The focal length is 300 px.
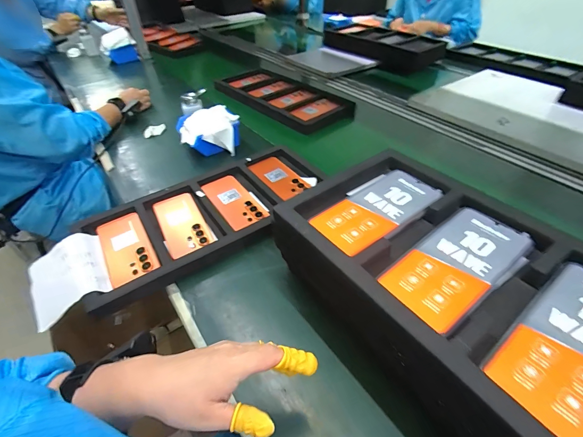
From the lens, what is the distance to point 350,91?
1102 millimetres

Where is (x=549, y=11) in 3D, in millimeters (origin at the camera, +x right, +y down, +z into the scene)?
(1543, -1240, 1920)

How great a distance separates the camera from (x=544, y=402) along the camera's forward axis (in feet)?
0.757

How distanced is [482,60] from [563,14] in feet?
3.828

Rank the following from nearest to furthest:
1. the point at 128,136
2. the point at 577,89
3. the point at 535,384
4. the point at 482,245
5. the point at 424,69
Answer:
the point at 535,384 < the point at 482,245 < the point at 128,136 < the point at 577,89 < the point at 424,69

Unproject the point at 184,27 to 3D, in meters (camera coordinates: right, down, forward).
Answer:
(-0.607, -1.074, 1.699)

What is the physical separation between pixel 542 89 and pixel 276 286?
3.581 ft

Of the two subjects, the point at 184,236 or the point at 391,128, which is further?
the point at 391,128

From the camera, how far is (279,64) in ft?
4.329

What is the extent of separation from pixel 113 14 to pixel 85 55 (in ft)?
0.870

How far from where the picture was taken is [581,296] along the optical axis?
28.8 cm

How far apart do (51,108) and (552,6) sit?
2.632 meters

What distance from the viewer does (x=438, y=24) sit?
5.404ft

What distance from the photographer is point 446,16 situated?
1.609 metres

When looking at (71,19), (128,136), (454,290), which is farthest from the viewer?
(71,19)

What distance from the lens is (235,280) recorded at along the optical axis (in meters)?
0.494

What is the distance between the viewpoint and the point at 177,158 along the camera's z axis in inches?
29.71

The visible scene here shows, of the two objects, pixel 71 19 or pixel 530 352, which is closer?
pixel 530 352

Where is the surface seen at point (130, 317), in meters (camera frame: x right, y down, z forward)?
(-0.256, 0.156, 0.461)

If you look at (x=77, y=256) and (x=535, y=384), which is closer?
(x=535, y=384)

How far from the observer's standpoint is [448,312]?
0.935ft

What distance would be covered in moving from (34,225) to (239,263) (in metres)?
0.777

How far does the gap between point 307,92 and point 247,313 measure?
0.824 m
